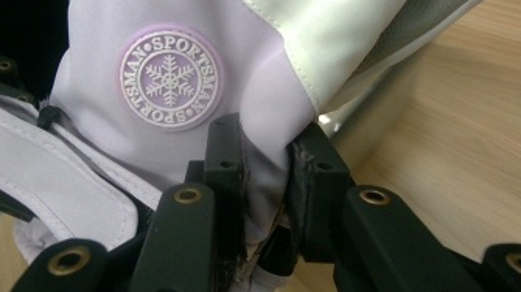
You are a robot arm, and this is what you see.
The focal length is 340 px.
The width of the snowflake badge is 3 centimeters.
